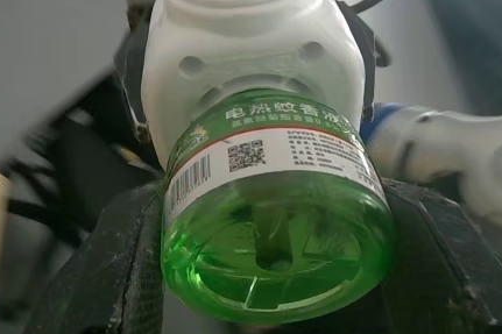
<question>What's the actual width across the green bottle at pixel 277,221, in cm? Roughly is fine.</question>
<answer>4cm</answer>
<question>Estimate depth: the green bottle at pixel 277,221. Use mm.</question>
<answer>77mm</answer>
